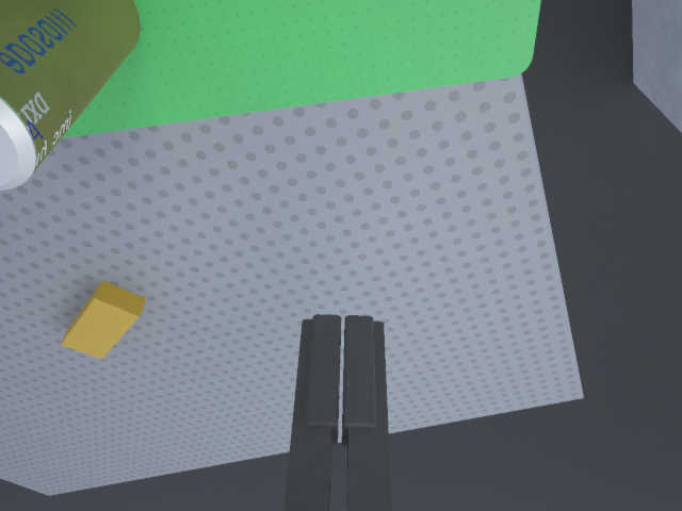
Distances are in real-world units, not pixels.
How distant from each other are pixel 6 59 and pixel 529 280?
395mm

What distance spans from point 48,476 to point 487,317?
0.793 meters

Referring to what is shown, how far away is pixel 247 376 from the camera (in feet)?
1.780

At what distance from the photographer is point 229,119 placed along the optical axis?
0.305m

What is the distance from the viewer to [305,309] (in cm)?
45.0

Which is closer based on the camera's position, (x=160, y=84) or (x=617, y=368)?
(x=160, y=84)

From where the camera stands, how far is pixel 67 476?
78.8cm

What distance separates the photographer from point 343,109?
299mm

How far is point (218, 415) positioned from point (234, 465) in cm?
205.2

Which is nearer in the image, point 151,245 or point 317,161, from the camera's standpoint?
point 317,161

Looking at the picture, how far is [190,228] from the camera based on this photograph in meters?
0.375

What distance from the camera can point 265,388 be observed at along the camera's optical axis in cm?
56.2

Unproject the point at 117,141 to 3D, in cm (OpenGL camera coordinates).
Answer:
(-15.4, 7.9, -31.7)

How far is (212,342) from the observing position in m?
0.492

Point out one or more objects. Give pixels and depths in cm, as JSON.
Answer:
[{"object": "block", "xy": [103, 319], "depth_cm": 42.7}, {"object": "can", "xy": [54, 71], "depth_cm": 18.2}]

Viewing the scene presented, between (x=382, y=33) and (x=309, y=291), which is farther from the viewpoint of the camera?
(x=309, y=291)

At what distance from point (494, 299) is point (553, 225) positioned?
34.26 inches

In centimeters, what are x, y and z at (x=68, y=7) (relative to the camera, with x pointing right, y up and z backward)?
(-11.9, 10.8, -20.1)
